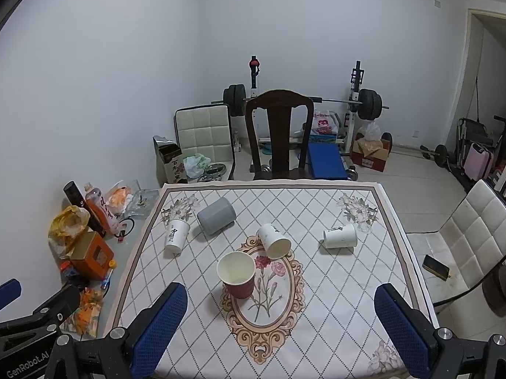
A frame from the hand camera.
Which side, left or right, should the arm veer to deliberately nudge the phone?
Right
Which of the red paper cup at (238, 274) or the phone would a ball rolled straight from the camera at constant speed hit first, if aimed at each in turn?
The red paper cup
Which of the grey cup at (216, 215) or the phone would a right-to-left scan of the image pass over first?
The phone
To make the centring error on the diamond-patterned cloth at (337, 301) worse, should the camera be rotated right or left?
Left
